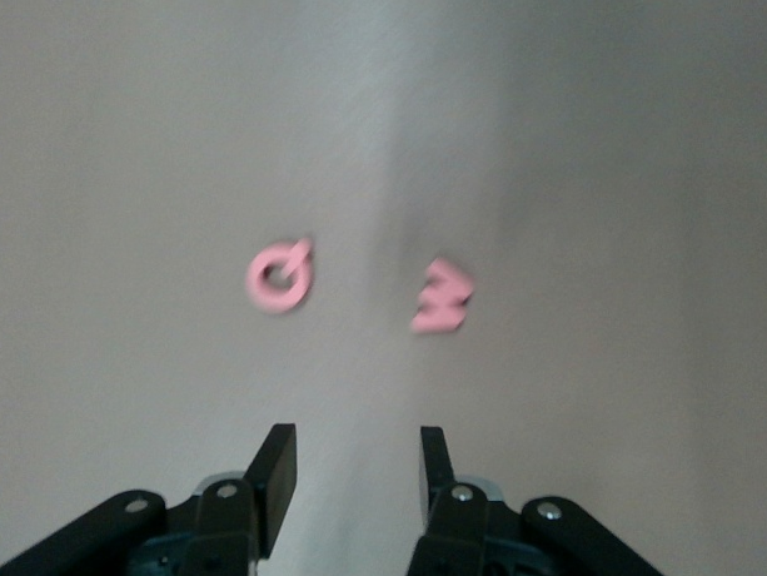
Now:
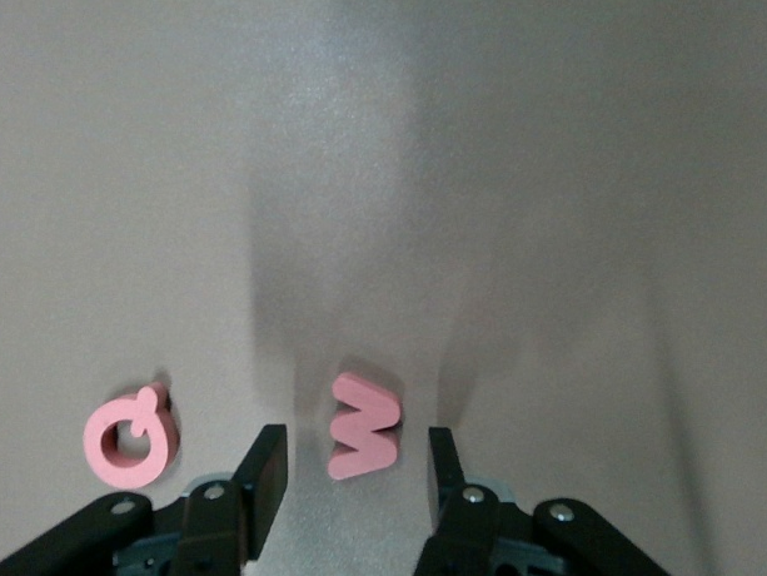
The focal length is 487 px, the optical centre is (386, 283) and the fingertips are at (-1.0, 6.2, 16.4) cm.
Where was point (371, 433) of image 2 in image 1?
[447, 303]
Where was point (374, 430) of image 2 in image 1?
[450, 300]
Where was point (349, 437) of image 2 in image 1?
[432, 303]
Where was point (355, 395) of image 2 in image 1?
[442, 274]
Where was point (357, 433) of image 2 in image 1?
[438, 302]
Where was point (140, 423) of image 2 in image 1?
[289, 269]
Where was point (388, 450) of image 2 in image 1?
[458, 315]
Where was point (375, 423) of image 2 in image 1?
[452, 296]
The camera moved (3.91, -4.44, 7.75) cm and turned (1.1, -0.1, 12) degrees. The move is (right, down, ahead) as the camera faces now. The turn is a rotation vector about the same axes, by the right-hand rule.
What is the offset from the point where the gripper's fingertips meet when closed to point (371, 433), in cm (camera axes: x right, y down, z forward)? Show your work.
Same point in image 1: (447, 303)
Lens distortion: small
Without the rotation = (447, 303) rotated by (-1.1, 0.1, -12) degrees = (452, 299)
Disparity in y = 299 - 433 = -134 px
Pixels from centre = 299 - 283 = 16 px
Depth = (focal length · move down - pixels from centre · move ahead) / disparity = (487 · (-4.44) - 16 · 7.75) / (-134) = (-2162.28 - 124) / (-134) = -2286.28 / (-134) = 17.1 cm
Right of the camera = (x - centre x) · depth / focal length = (371 - 386) · 17.1 / 487 = -0.5 cm
Down from the camera = (y - centre y) · depth / focal length = (433 - 283) · 17.1 / 487 = 5.3 cm
Offset = (right, down, depth) - fingertips = (-0.5, 5.3, 17.1) - (-1.0, 6.2, 16.4) = (0.5, -0.9, 0.7) cm
Between the fingers? maybe
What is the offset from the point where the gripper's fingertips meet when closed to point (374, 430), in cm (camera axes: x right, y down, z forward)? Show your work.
Same point in image 1: (450, 300)
Lens distortion: small
Without the rotation = (450, 300) rotated by (-1.1, 0.1, -12) degrees = (454, 296)
Disparity in y = 296 - 430 = -134 px
Pixels from centre = 296 - 283 = 13 px
Depth = (focal length · move down - pixels from centre · move ahead) / disparity = (487 · (-4.44) - 13 · 7.75) / (-134) = (-2162.28 - 100.75) / (-134) = -2263.03 / (-134) = 16.9 cm
Right of the camera = (x - centre x) · depth / focal length = (374 - 386) · 16.9 / 487 = -0.4 cm
Down from the camera = (y - centre y) · depth / focal length = (430 - 283) · 16.9 / 487 = 5.1 cm
Offset = (right, down, depth) - fingertips = (-0.4, 5.1, 16.9) - (-1.0, 6.2, 16.4) = (0.6, -1.1, 0.5) cm
Between the fingers? maybe
